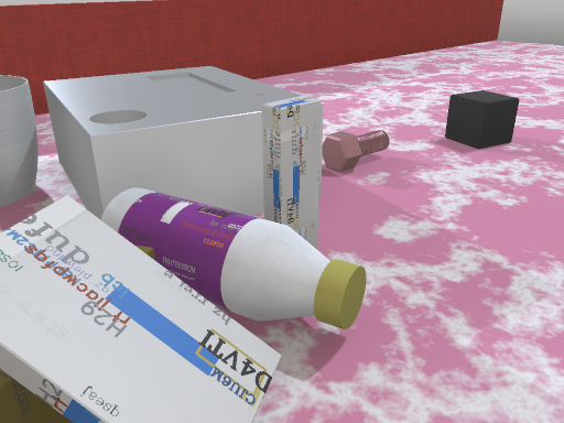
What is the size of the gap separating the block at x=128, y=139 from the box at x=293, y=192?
2.6 inches
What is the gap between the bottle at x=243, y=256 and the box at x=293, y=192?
0.2 inches
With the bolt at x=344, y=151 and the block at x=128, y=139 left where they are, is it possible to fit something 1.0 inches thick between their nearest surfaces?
Yes
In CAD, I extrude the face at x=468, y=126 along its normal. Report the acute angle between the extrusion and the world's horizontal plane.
0°
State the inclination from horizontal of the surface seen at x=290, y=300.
89°
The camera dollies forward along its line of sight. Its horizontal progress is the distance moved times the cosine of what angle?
25°
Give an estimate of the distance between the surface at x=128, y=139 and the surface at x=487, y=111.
14.0 inches
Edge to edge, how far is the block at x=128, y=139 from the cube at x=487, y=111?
8.1 inches
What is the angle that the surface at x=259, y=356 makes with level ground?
34°
